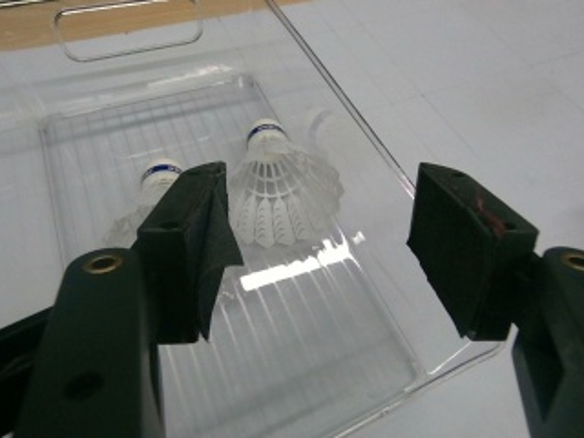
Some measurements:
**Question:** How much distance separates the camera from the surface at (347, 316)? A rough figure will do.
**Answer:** 209 mm

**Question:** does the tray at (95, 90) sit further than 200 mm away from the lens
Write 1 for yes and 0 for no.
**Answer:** 1

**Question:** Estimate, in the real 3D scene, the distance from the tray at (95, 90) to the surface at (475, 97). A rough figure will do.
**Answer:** 294 mm

